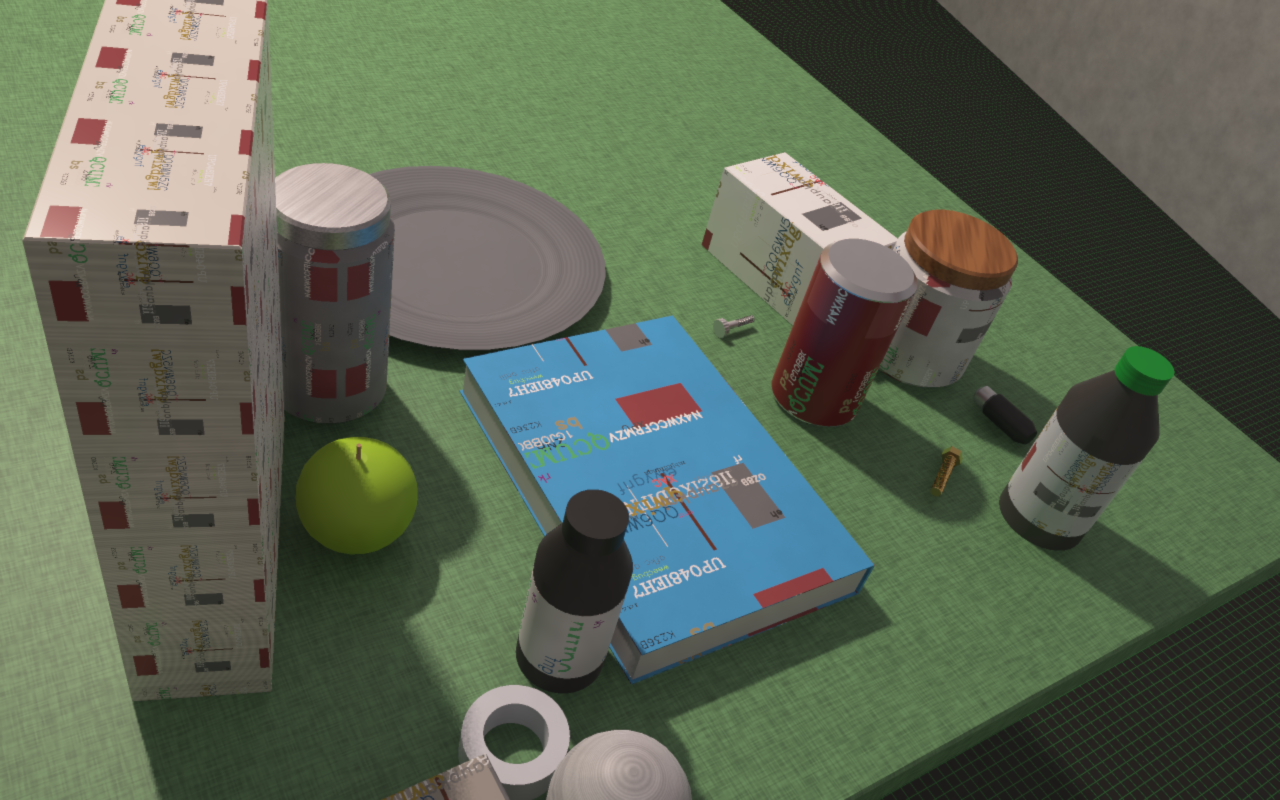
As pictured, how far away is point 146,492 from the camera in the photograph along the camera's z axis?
407 millimetres

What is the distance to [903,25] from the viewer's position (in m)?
3.731

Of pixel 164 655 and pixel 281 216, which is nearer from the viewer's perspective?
pixel 164 655

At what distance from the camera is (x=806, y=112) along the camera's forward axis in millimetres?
1102

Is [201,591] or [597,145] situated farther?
[597,145]

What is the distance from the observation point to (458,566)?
59.8 centimetres

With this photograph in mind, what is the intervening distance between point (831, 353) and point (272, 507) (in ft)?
1.201

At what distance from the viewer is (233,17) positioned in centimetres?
44.6

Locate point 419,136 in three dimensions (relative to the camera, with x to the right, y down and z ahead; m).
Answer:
(-0.192, -0.230, 0.917)

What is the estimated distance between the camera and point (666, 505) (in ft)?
2.046

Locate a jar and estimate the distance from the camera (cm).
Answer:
(948, 295), 73.9 cm

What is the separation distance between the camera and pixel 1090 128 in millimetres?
3322

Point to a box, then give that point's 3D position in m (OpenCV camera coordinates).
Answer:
[781, 227], at (0.108, -0.132, 0.803)

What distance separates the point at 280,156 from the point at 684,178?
348 millimetres

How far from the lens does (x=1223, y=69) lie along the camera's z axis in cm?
286.8

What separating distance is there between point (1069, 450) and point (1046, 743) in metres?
1.178

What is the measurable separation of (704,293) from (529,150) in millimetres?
228

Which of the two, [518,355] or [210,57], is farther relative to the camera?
[518,355]

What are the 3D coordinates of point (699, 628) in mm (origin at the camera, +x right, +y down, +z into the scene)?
(32, 123, 564)
